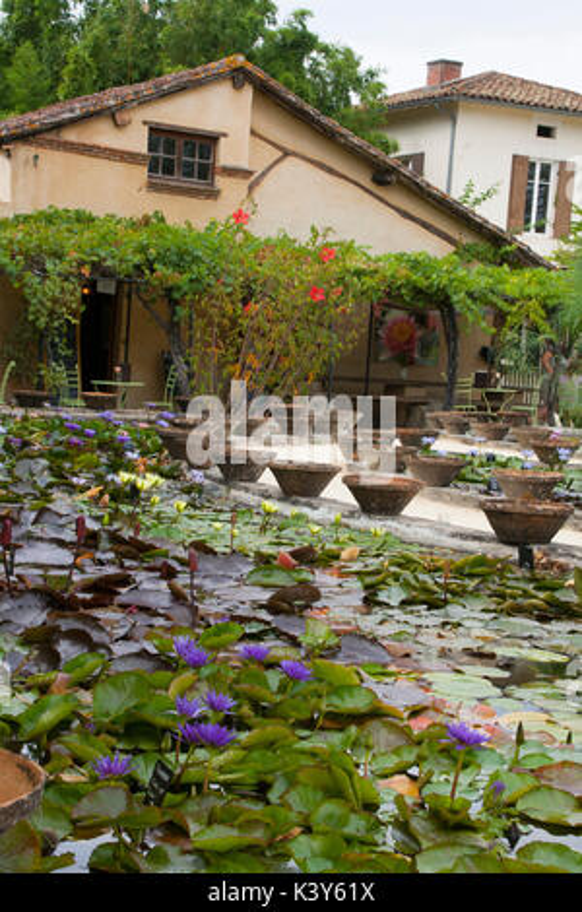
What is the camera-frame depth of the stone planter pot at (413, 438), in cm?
1023.4
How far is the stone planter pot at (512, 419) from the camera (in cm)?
1432.4
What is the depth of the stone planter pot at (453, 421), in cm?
1306.2
